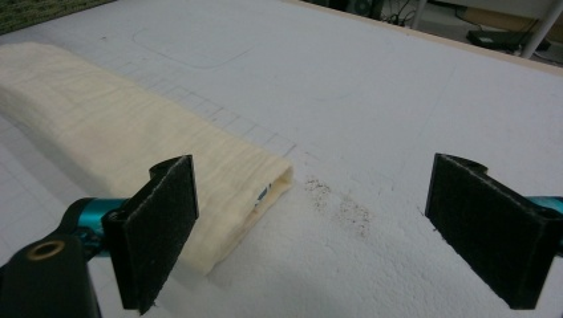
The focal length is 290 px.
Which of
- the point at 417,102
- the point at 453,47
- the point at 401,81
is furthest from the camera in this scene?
the point at 453,47

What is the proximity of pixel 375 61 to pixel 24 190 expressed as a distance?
1.078 feet

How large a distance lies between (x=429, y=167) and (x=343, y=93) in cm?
10.6

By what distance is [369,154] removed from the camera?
8.60 inches

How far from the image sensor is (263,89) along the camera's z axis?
276 mm

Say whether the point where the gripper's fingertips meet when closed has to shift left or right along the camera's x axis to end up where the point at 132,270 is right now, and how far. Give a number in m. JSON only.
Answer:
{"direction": "left", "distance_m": 0.042}

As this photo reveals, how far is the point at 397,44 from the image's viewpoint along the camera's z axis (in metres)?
0.349

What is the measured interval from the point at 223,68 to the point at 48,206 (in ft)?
0.639

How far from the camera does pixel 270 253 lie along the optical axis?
161 millimetres

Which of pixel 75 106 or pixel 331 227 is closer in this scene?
pixel 331 227

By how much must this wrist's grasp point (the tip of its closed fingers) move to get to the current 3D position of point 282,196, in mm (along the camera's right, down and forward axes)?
(-8, 19, 77)

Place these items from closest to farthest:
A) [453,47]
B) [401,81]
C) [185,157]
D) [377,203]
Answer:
[185,157], [377,203], [401,81], [453,47]

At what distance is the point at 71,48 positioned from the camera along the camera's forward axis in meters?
0.329

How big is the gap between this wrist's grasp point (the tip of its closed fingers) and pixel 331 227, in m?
0.074

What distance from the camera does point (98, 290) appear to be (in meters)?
0.145

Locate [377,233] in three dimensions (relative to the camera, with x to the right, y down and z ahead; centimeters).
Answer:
(5.7, 4.5, 17.1)

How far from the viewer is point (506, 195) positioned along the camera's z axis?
0.068 meters

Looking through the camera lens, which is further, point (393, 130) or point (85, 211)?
point (393, 130)

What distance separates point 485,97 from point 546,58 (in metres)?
2.019

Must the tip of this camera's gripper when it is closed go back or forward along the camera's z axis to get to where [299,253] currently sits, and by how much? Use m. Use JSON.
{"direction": "forward", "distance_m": 0.049}

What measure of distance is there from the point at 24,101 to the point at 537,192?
36.7 centimetres

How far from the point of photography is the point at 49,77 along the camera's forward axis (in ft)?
0.755

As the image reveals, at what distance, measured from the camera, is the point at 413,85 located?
0.939 ft

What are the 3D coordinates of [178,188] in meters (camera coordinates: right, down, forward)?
(-0.032, 0.009, 0.090)

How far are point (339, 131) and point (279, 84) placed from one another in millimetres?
85

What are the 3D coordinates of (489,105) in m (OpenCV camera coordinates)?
(0.193, -0.050, 0.266)

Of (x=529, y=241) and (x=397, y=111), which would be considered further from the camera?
(x=397, y=111)
